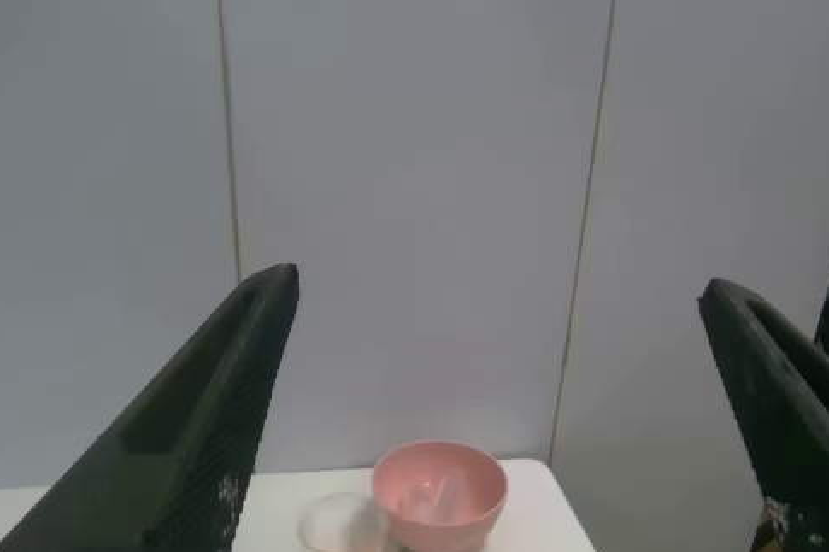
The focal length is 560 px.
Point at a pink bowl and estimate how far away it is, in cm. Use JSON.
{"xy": [416, 463], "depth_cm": 65.9}
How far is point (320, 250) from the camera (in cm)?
62.1
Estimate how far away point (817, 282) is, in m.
0.78
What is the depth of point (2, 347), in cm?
59.2
